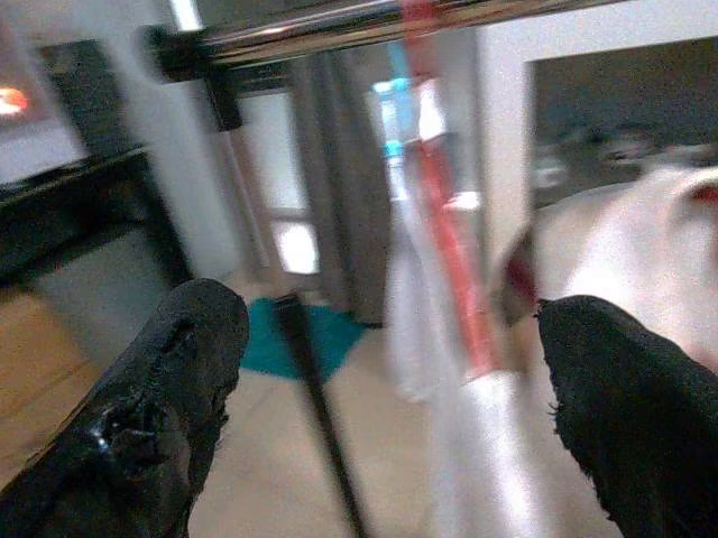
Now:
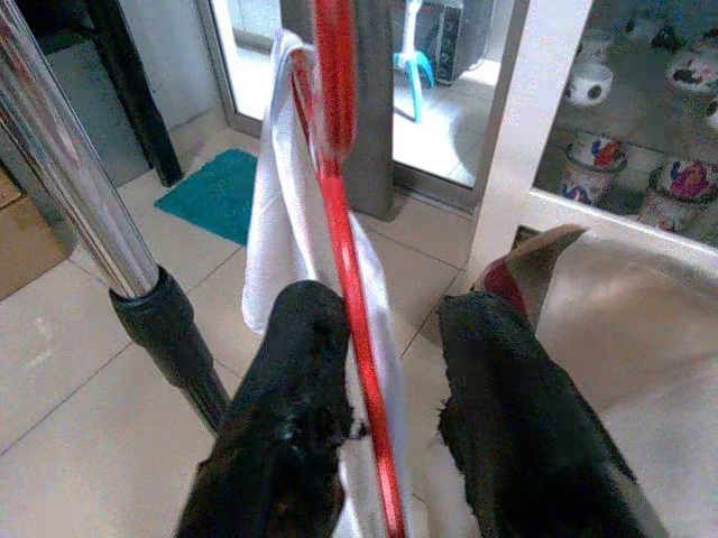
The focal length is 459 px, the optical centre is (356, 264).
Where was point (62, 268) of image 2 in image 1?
hidden
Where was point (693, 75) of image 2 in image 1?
[617, 154]
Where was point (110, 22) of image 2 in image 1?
[159, 209]
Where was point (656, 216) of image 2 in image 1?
hidden
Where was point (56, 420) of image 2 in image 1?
out of view
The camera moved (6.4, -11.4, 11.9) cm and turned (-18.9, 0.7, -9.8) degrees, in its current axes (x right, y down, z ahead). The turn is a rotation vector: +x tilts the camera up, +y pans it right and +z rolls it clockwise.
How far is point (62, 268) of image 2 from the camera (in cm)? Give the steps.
Same point in image 1: hidden, so can't triangulate
Depth ~ 122.1 cm
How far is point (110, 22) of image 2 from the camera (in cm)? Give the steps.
Same point in image 1: (159, 209)
Lens distortion: small
With the camera's turn undone = (159, 209) rotated by (18.9, -0.7, 9.8) degrees = (157, 3)
Disparity in x = 157 - 110 = 47 px
Pixels from centre = 157 - 356 = -199 px
Depth = (focal length * move right - pixels from centre * move ahead) / disparity = (459 * 6.4 - (-199) * 11.9) / 47 = (2937.6 - (-2368.1)) / 47 = 5305.7 / 47 = 112.9 cm
